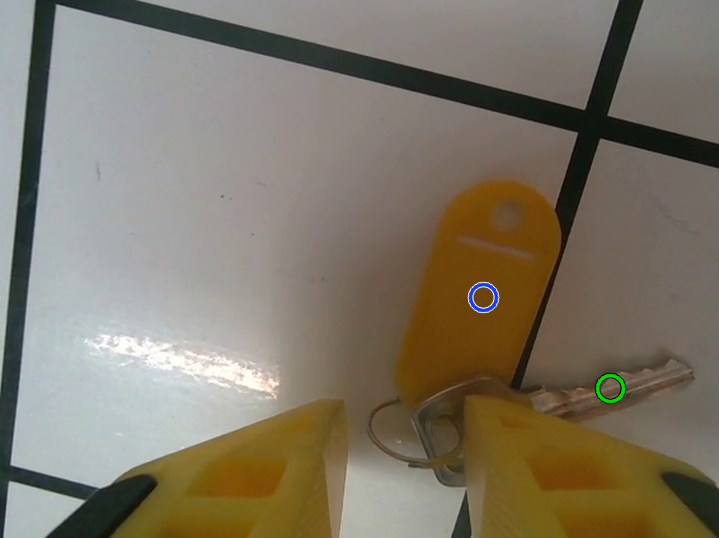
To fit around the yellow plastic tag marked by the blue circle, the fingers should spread 2.2 cm.
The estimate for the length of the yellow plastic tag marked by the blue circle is 4.0 cm.
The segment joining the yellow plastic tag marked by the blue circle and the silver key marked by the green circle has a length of 3.0 cm.
